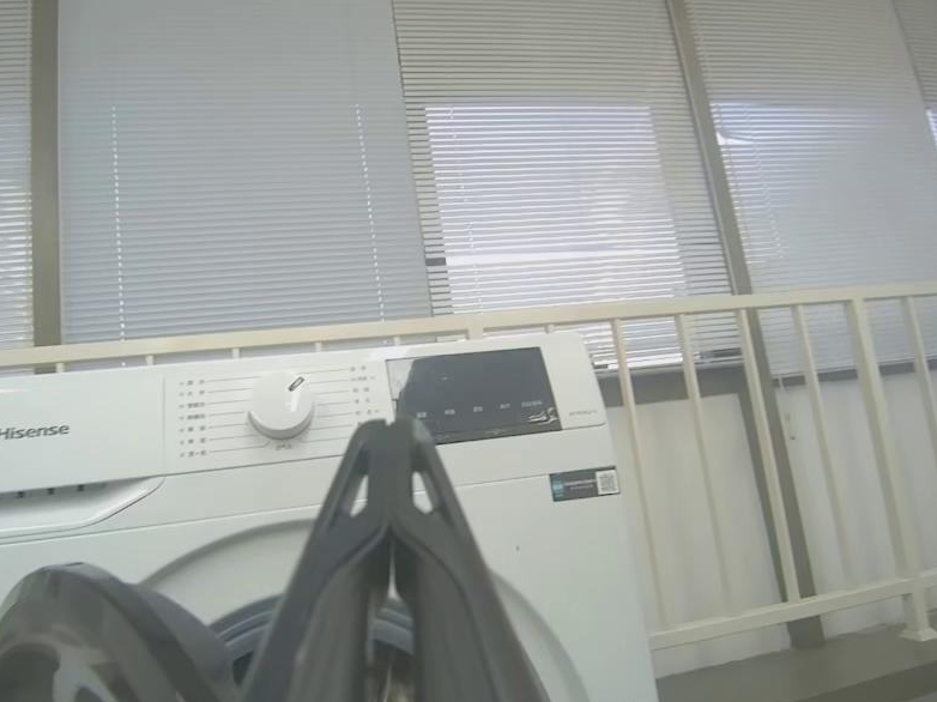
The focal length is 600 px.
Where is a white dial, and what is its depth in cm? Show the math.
Pixel: (280, 407)
Edge pixels: (276, 439), (287, 372)
Size in pixels = √((287 - 276)² + (439 - 372)²) = 68 px
Actual size ≈ 5.3 cm
Depth = focal length × actual size / size in pixels = 600 × 5.3 / 68 = 46.8 cm
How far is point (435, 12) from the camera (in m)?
1.456
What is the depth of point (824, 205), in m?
1.544
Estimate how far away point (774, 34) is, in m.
1.617
